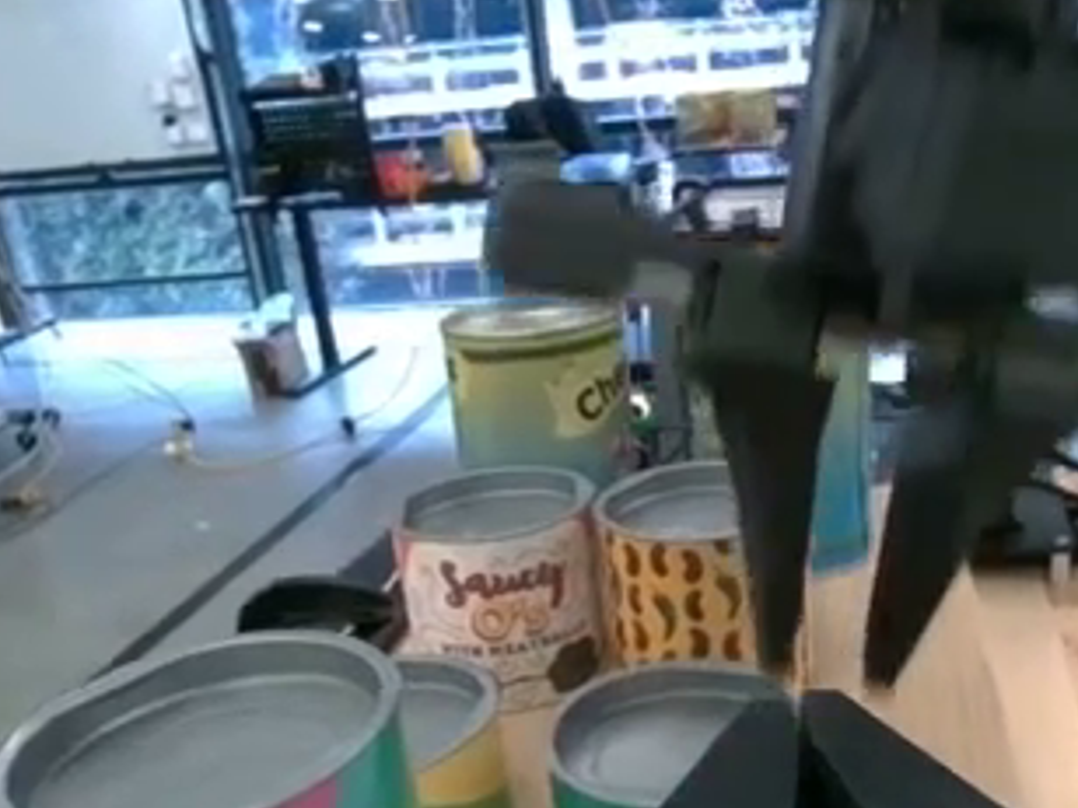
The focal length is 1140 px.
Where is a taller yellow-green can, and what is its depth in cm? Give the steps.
Pixel: (537, 355)
Edges: (453, 393), (624, 393)
Size in the image = 624 - 453 = 171 px
Physical size ~ 6.0 cm
Distance from the camera = focal length * physical size / size in the image = 1140 * 6.0 / 171 = 40.0 cm
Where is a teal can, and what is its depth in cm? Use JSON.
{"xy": [645, 722], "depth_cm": 28.1}
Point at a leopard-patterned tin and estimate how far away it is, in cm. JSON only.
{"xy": [677, 585], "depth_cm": 31.6}
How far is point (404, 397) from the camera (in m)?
4.34
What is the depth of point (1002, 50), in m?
0.22
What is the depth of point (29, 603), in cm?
286.4
